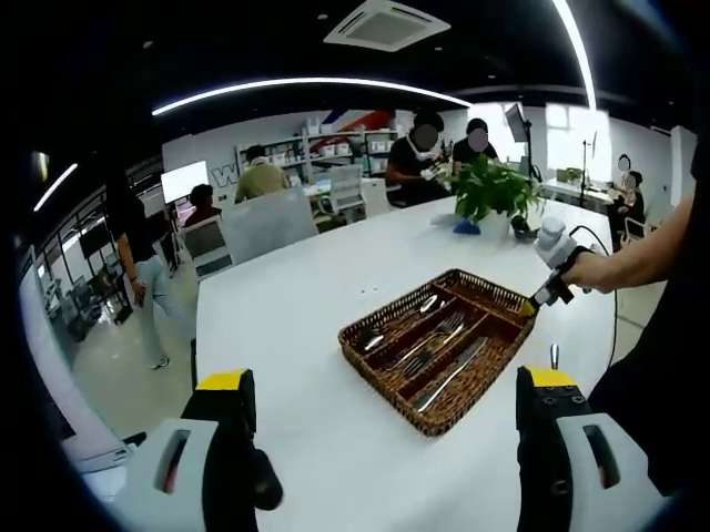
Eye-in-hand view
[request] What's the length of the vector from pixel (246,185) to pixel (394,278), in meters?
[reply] about 1.92 m
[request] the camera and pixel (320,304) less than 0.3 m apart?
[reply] no
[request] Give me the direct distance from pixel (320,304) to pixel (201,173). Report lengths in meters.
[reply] about 2.73 m
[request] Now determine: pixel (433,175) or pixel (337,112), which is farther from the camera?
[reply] pixel (337,112)
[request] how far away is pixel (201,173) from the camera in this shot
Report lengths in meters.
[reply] about 2.02 m
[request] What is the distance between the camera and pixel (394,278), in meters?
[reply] about 0.67 m
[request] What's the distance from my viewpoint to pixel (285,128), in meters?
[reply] about 4.11 m
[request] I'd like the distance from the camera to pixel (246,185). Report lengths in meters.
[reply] about 1.84 m
